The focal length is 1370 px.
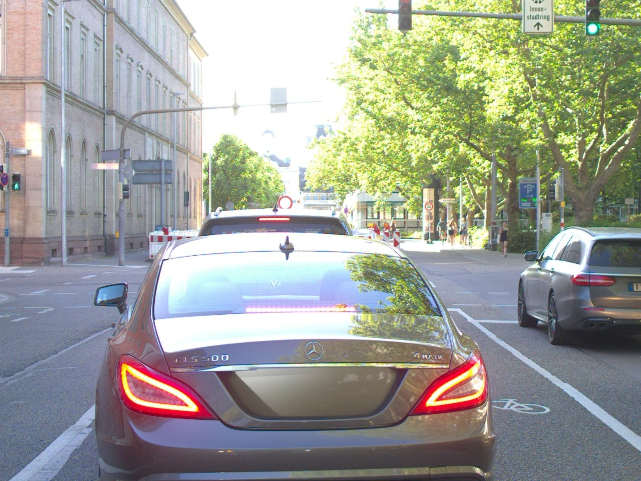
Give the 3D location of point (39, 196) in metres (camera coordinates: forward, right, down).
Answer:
(44.45, -9.07, -1.42)

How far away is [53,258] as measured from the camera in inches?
1746

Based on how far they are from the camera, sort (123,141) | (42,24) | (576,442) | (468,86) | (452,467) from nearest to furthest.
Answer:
(452,467) < (576,442) < (42,24) < (123,141) < (468,86)

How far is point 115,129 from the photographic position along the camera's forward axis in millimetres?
56395

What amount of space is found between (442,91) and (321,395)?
6171cm

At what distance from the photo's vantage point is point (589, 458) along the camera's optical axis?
29.2ft

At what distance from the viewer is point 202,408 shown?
5.69 meters

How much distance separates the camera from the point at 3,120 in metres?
44.4

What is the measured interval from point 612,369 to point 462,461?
9.02 m

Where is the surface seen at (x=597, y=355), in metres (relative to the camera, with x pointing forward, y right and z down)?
(15.87, 3.21, 1.33)

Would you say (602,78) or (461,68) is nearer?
(602,78)

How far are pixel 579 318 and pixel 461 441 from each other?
10.8 metres

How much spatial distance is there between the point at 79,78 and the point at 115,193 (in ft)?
25.1

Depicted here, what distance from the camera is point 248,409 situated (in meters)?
5.64

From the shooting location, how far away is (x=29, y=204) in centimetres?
4445

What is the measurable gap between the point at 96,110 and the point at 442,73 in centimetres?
1988

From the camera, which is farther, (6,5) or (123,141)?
(123,141)

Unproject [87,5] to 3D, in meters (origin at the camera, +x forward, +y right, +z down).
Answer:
(50.38, -8.51, -8.53)

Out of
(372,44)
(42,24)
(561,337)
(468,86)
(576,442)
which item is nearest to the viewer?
(576,442)

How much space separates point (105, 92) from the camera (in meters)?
53.9

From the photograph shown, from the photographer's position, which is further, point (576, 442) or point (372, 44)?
point (372, 44)

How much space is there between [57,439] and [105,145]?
4512cm

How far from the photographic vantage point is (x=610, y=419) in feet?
34.8
